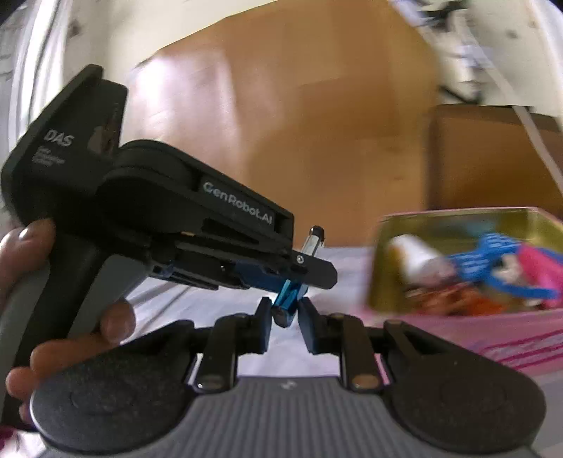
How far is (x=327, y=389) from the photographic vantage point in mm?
53

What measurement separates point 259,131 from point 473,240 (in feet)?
1.469

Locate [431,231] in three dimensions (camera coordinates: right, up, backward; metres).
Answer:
(0.244, 0.021, -0.399)

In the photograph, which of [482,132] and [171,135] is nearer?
[482,132]

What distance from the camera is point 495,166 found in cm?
34.9

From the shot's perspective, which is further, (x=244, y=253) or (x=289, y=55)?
(x=289, y=55)

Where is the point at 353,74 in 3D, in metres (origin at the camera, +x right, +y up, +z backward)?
(0.116, 0.302, -0.385)

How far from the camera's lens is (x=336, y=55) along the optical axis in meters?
0.380

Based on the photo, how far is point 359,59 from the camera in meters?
0.371

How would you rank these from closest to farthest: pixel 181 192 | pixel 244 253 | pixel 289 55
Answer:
pixel 181 192, pixel 244 253, pixel 289 55

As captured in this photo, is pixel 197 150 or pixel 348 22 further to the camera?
pixel 197 150

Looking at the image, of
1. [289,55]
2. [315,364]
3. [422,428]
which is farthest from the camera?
[289,55]

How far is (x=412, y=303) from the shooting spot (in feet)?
0.758

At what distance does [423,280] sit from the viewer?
264 millimetres

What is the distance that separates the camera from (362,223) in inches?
19.67

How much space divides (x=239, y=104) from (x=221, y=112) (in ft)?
0.152

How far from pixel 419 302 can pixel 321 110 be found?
1.206ft

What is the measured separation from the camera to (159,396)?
4.7cm

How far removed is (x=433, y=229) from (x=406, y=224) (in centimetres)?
5.0

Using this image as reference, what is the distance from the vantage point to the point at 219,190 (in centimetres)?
10.0

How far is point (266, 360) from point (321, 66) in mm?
473

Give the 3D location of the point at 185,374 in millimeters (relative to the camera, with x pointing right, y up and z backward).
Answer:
(-28, -36, -62)

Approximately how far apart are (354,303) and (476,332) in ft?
0.579
